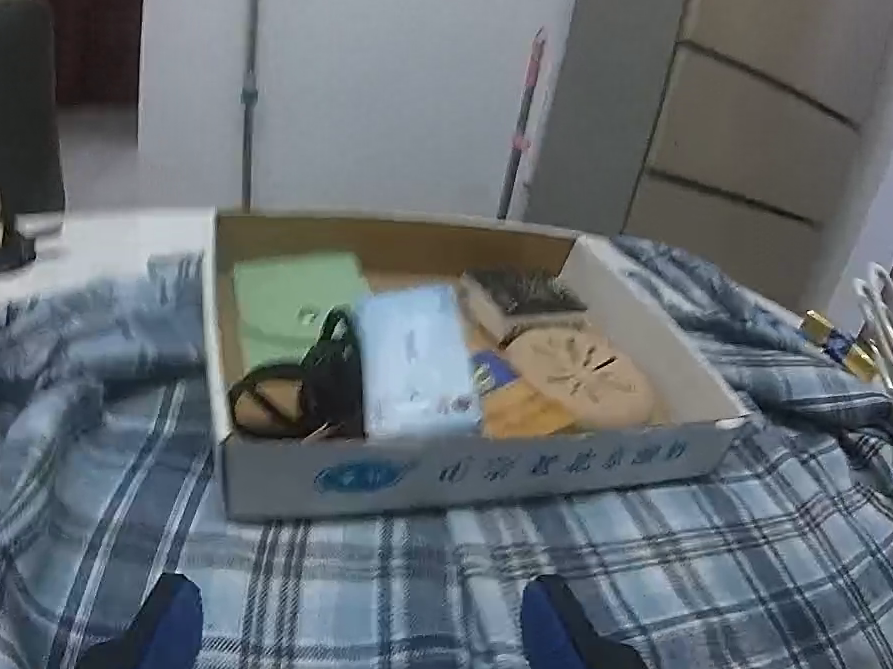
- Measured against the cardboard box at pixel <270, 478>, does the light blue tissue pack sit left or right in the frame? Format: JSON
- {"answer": "right"}
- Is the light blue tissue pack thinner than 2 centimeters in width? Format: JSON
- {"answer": false}
